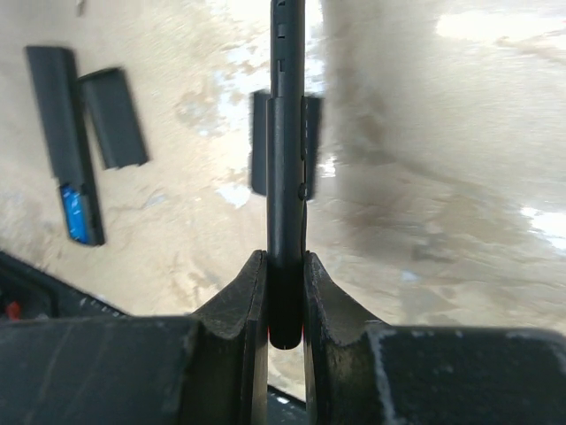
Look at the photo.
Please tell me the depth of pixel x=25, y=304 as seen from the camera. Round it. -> ~36 cm
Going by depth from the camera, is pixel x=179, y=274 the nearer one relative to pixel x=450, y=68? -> nope
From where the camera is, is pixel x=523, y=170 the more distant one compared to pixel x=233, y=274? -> nope
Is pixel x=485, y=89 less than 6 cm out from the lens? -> nope
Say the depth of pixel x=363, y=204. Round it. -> ~18 cm
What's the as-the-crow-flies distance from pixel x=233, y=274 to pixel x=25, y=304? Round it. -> ~28 cm
